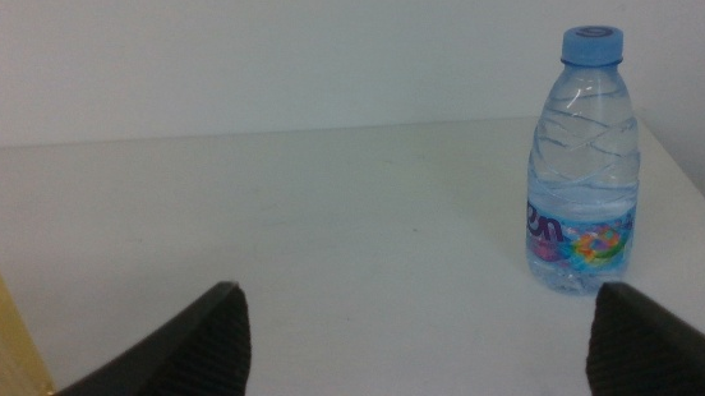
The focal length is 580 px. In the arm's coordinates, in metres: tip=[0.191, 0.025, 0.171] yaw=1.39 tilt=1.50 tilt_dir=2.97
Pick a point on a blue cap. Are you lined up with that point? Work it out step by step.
Blue cap: at (593, 42)
Going straight down, the gripper lands: below the image
Error right in the image ~ 0.103 m
Error up in the image ~ 0.217 m
Image right, in the arm's axes = (cos(yaw), sin(yaw)) = (cos(1.39), sin(1.39)) = (0.180, 0.984)
Image up, in the arm's axes = (-sin(yaw), cos(yaw)) = (-0.984, 0.180)
Move = error right * image right + error up * image up = 0.103 * (0.180, 0.984) + 0.217 * (-0.984, 0.180) = (-0.195, 0.140) m
Target = tip + move = (0.191, 0.025) + (-0.195, 0.140) = (-0.004, 0.165) m
Length of the move = sqrt((-0.195)**2 + 0.140**2) = 0.240 m
Lined up (within 0.02 m)? 0.240 >= 0.02, so no
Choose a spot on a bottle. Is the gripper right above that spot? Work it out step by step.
Bottle: at (585, 157)
Going straight down, the gripper lands: below the image
Error right in the image ~ 0.101 m
Error up in the image ~ 0.213 m
Image right, in the arm's axes = (cos(yaw), sin(yaw)) = (cos(1.39), sin(1.39)) = (0.180, 0.984)
Image up, in the arm's axes = (-sin(yaw), cos(yaw)) = (-0.984, 0.180)
Move = error right * image right + error up * image up = 0.101 * (0.180, 0.984) + 0.213 * (-0.984, 0.180) = (-0.191, 0.138) m
Target = tip + move = (0.191, 0.025) + (-0.191, 0.138) = (0.000, 0.163) m
Length of the move = sqrt((-0.191)**2 + 0.138**2) = 0.236 m
Lined up (within 0.02 m)? 0.236 >= 0.02, so no
